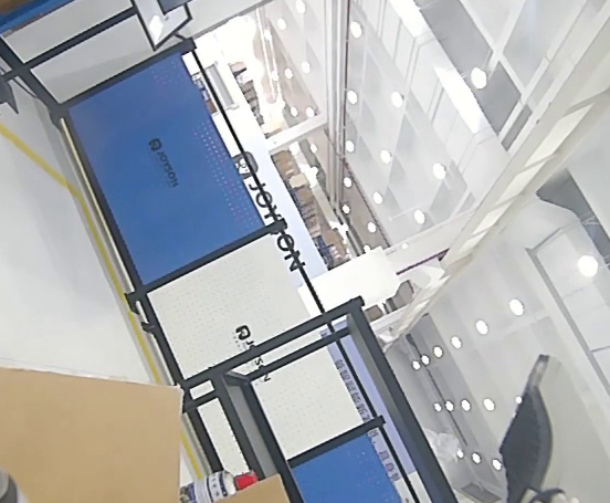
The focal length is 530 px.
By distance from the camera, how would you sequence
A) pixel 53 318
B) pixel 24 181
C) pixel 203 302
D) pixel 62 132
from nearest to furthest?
1. pixel 53 318
2. pixel 24 181
3. pixel 203 302
4. pixel 62 132

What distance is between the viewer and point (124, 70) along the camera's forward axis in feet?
13.192

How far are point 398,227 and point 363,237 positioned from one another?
0.531m

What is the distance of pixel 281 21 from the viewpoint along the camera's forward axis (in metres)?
6.395

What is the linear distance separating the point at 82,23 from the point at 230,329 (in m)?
2.163

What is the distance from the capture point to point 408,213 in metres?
7.343

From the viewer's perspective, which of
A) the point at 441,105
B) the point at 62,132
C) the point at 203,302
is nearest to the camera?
the point at 203,302

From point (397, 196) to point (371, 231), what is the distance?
2.051ft

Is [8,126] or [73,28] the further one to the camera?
[73,28]

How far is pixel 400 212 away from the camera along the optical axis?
7352mm

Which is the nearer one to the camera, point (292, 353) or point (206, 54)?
point (292, 353)

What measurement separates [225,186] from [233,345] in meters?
1.075

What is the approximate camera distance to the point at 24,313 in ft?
6.779

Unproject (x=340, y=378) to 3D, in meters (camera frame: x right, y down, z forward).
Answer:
(0.221, 0.773, 3.188)

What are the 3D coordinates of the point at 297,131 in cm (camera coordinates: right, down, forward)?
(-9.6, -146.5, 685.4)

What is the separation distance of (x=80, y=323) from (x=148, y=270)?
0.996m

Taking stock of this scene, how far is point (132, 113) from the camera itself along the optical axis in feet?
12.715

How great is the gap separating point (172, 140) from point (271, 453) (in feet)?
9.608

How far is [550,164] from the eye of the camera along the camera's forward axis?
6.429m

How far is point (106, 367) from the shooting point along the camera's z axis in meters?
2.572

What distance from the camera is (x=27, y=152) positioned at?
3.007 meters

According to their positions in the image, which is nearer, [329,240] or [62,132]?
[62,132]

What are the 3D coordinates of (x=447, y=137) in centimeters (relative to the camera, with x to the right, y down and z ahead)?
(172.3, -136.4, 681.8)
